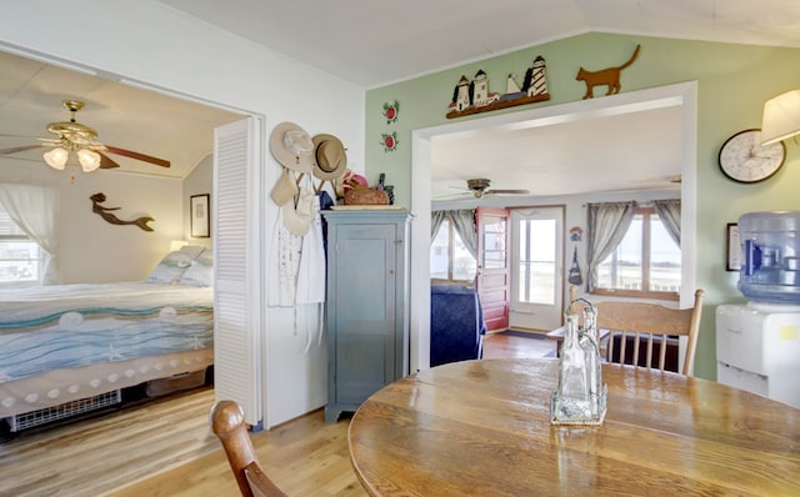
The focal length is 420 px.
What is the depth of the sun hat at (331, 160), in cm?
296.9
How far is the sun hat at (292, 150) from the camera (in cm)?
277.5
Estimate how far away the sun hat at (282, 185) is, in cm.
274.6
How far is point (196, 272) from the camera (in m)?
4.281
